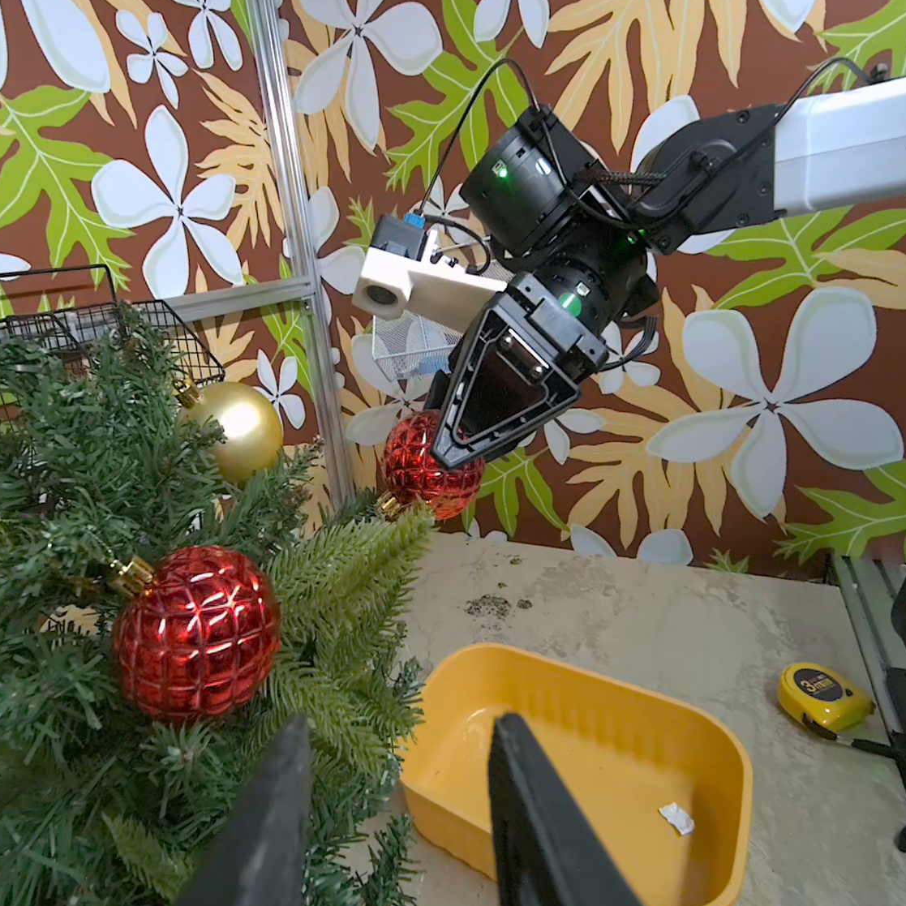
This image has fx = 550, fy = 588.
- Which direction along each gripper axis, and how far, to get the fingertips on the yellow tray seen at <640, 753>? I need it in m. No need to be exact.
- right: 0.20 m, down: 0.33 m, forward: 0.23 m
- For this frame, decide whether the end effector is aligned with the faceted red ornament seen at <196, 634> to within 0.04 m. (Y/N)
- N
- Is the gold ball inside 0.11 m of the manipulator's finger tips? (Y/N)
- N
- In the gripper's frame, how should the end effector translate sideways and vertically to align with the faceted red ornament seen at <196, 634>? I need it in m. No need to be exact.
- left: 0.06 m, down: 0.04 m
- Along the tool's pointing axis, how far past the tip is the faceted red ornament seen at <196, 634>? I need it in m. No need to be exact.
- 0.06 m
